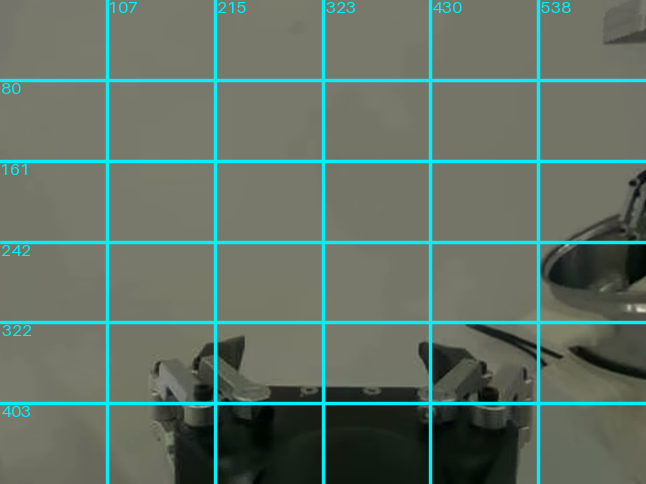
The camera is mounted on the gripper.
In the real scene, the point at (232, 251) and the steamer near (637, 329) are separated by 48.5 cm, point to point.
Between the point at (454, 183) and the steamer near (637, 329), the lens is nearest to the steamer near (637, 329).
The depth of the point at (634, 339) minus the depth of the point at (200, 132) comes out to -27.4 cm.
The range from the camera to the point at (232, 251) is 63.9 cm.
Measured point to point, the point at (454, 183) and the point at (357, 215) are 15.2 cm apart.
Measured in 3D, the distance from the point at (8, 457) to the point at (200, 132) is 57.3 cm.
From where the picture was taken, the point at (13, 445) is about 63.6 cm away.
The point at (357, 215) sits 64.4 cm from the camera.
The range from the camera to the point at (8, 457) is 63.6 cm.
